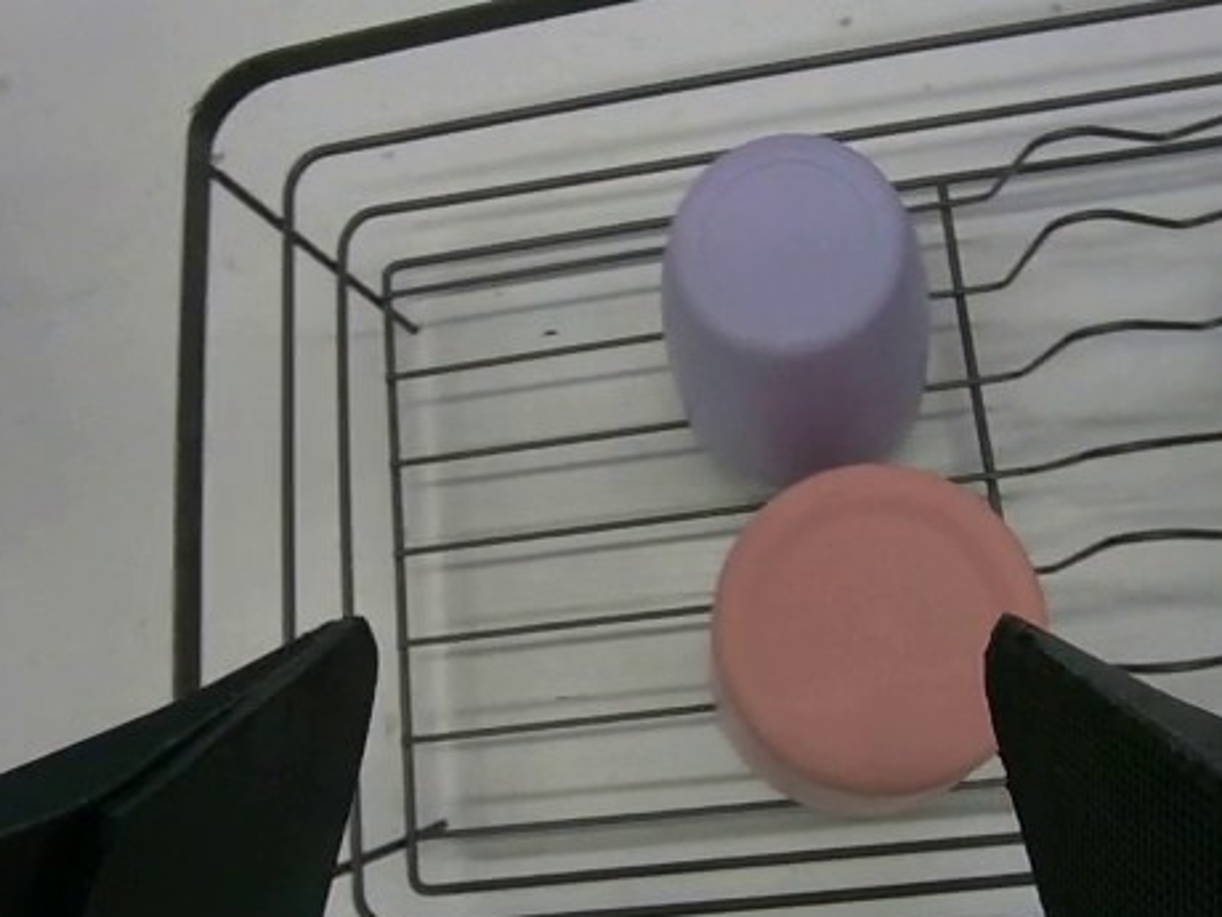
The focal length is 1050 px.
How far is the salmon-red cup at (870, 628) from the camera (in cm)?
19.3
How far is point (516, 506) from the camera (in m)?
0.36
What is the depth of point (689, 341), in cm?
24.2
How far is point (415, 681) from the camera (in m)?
0.35
